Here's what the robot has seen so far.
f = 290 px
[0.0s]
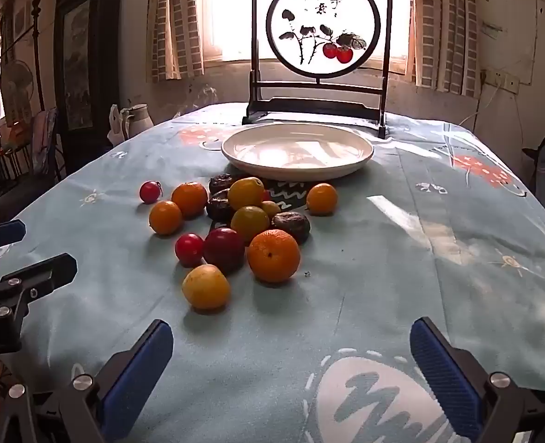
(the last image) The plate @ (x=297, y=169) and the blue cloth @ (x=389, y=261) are 0.173 m apart.
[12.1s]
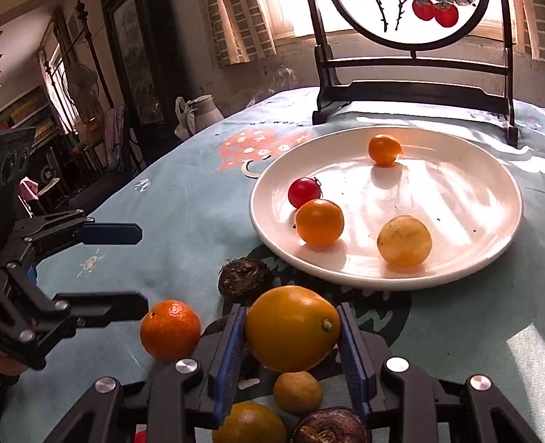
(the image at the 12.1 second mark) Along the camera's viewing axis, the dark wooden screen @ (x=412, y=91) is 0.424 m out.
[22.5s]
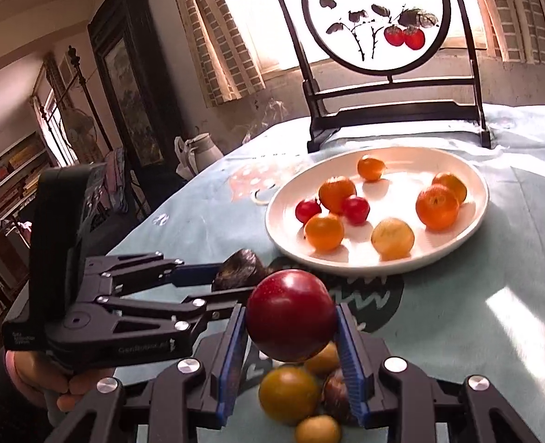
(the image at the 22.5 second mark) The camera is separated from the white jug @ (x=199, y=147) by 1.143 m.
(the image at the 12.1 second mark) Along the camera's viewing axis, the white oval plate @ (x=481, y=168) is 0.237 m out.
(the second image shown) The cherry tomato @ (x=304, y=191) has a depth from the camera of 0.264 m.
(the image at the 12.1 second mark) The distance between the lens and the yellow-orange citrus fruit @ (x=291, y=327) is 0.098 m.
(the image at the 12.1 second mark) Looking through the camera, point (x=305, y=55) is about 1.097 m away.
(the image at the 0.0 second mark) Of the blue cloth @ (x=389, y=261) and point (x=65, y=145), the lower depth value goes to the blue cloth @ (x=389, y=261).
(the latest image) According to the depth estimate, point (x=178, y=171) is 1.321 m from the camera.
